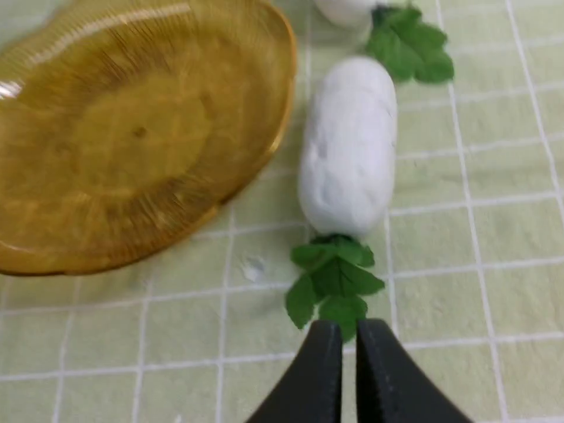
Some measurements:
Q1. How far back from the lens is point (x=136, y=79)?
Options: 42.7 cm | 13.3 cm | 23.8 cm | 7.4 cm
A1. 42.7 cm

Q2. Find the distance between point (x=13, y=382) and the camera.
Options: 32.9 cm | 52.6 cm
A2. 32.9 cm

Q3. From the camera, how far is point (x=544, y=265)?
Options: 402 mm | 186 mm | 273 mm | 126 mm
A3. 273 mm

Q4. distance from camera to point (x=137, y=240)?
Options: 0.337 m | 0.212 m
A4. 0.337 m

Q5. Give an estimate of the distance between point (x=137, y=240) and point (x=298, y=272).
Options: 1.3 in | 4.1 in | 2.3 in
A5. 4.1 in

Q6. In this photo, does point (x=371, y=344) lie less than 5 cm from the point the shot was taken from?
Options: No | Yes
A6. No

